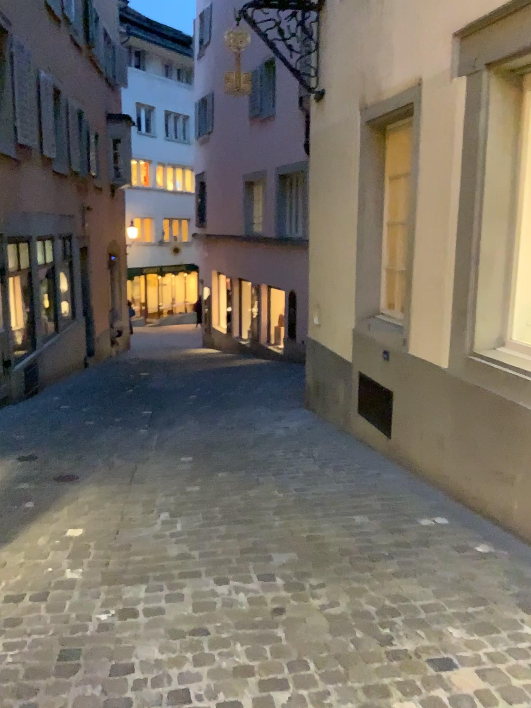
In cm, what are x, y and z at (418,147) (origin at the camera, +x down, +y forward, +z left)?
(-146, 453, -108)

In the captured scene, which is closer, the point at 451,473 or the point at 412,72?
the point at 451,473

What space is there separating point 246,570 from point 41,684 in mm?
1130

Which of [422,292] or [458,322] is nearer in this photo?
[458,322]

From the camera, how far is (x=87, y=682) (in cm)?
224

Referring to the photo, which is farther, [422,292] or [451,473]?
[422,292]

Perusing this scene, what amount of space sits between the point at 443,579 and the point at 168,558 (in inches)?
52.6

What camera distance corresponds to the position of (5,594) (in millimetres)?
2842

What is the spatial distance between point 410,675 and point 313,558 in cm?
105

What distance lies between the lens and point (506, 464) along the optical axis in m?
3.59

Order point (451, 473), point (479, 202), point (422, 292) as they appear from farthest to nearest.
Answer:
1. point (422, 292)
2. point (451, 473)
3. point (479, 202)

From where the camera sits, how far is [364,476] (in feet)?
15.4

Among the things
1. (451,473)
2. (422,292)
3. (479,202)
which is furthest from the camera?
(422,292)

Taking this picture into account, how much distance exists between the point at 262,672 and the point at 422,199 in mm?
3328

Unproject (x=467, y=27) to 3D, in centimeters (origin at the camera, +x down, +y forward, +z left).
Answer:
(-190, 371, -117)

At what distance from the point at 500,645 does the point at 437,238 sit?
268 cm

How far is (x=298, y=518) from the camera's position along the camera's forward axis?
3832 millimetres

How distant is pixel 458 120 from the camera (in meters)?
3.93

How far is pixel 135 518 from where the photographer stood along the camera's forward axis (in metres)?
3.84

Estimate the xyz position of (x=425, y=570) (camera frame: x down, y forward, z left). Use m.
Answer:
(1.02, 3.06, -0.75)

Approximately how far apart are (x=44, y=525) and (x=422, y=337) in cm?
277

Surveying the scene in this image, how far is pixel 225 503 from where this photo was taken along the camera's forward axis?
4138 millimetres

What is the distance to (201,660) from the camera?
2.35m
